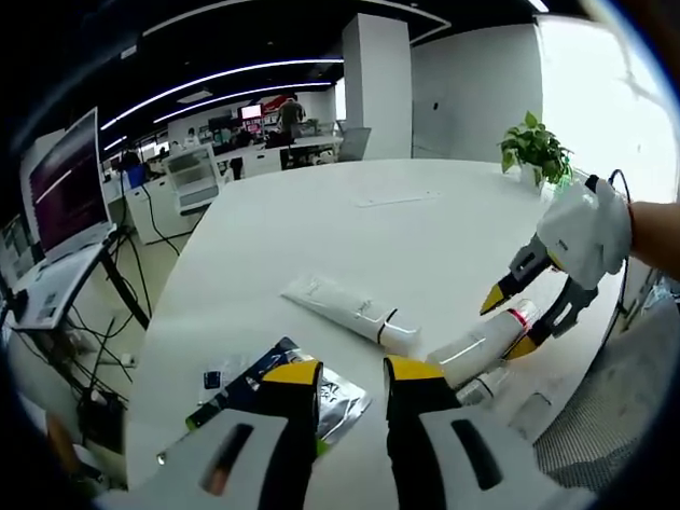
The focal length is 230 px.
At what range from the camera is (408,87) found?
95.56 inches

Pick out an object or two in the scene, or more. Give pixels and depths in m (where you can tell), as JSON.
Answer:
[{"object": "white tube", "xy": [349, 313], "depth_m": 0.248}, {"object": "wide white counter", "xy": [319, 223], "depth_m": 0.492}, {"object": "potted plant", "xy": [533, 146]}]

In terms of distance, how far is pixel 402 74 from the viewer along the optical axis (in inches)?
90.79

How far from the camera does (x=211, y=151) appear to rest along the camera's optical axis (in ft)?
4.735

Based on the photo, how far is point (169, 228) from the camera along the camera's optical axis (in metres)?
2.149

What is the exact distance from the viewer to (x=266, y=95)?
4.264 m

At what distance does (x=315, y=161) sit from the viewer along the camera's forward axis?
2.624m

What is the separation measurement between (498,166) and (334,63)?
4.722 m

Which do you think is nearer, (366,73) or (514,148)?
(514,148)

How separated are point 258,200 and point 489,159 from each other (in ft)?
9.441

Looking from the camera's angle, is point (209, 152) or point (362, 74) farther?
point (362, 74)

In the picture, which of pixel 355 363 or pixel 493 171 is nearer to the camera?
pixel 355 363

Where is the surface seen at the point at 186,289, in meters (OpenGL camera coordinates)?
(-0.267, -0.060, -0.329)

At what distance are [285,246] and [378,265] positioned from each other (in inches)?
7.14

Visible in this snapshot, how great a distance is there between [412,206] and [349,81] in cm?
308.0

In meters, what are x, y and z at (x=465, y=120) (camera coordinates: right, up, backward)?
(1.725, 1.879, -2.401)

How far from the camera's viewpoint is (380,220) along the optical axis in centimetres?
49.1

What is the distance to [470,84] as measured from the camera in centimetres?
204.9
